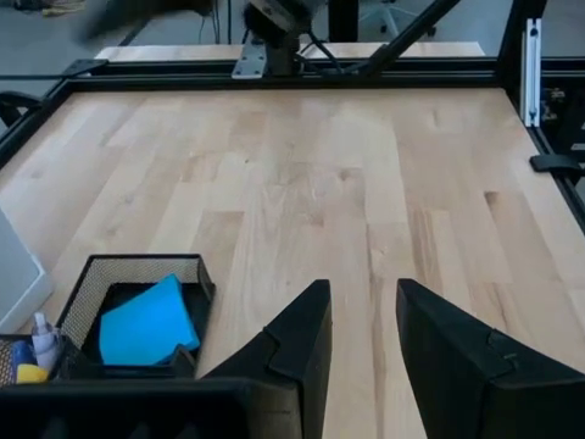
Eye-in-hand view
Distance of pixel (536, 193) from the lens, in inches? Number only.
17.7
Range to pixel (0, 184), in inches? Number only.
21.3
Quick check: how far is pixel (0, 184) from pixel (536, 193), in inches? Number only.
26.7
Tell me the distance between the camera and pixel (199, 188). Give it in inches. Number only.
19.9
